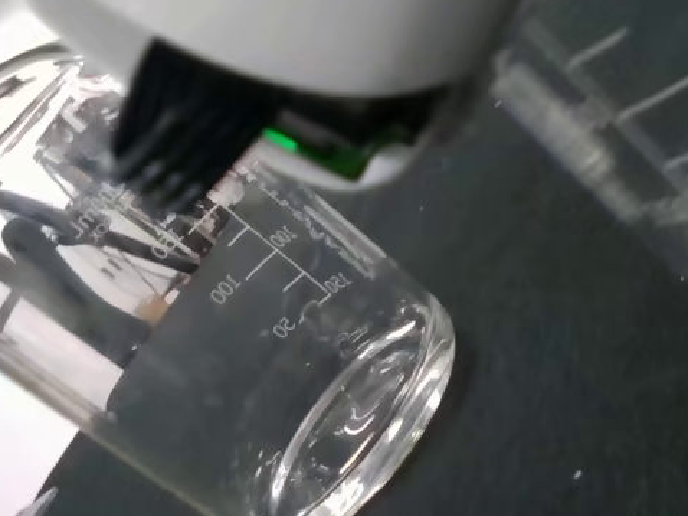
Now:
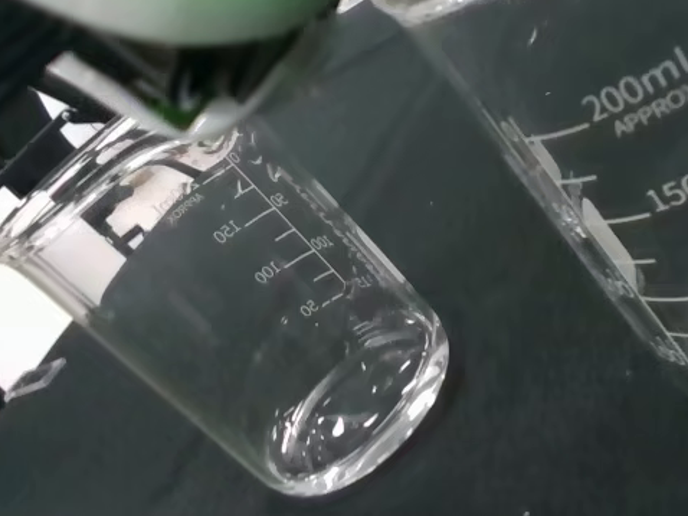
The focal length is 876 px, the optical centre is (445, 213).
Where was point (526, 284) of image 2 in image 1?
[537, 238]
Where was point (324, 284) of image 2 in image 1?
[301, 296]
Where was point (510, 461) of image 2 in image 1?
[546, 423]
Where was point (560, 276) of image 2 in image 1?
[577, 214]
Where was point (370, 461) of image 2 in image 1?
[373, 480]
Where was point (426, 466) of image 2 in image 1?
[442, 463]
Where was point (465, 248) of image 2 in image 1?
[464, 233]
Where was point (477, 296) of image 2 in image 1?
[482, 270]
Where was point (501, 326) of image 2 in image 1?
[514, 287]
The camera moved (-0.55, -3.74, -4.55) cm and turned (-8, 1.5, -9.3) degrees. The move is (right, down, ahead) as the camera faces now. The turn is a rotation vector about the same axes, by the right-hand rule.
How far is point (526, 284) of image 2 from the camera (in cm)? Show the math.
Match in image 1: (537, 238)
Lens distortion: small
Without the rotation = (537, 238) rotated by (8, -1.5, 9.3) degrees = (519, 129)
Disparity in y = 129 - 284 = -155 px
Pixels from centre = 129 - 213 = -84 px
Depth = (focal length × move down - pixels from centre × move ahead) / disparity = (876 × (-3.74) - (-84) × (-4.55)) / (-155) = (-3276.24 - 382.2) / (-155) = -3658.44 / (-155) = 23.6 cm
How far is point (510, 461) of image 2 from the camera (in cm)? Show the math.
Match in image 1: (546, 423)
Lens distortion: small
Without the rotation = (546, 423) rotated by (8, -1.5, 9.3) degrees = (496, 308)
Disparity in y = 308 - 461 = -153 px
Pixels from centre = 308 - 213 = 95 px
Depth = (focal length × move down - pixels from centre × move ahead) / disparity = (876 × (-3.74) - 95 × (-4.55)) / (-153) = (-3276.24 - (-432.25)) / (-153) = -2843.99 / (-153) = 18.6 cm
